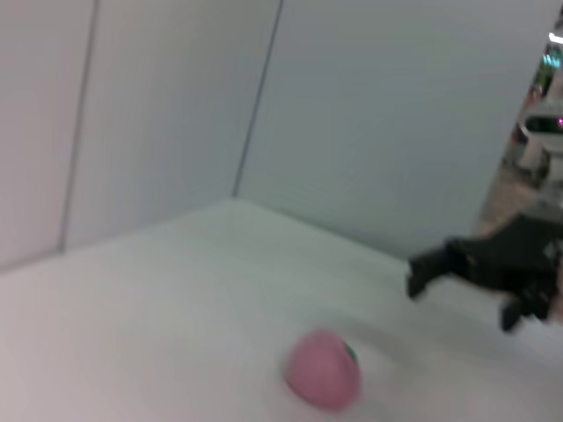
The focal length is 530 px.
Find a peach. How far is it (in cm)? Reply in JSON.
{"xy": [323, 370], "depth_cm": 41.3}
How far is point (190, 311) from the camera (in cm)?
51.2
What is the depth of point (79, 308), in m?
0.470
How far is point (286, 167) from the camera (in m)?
0.847
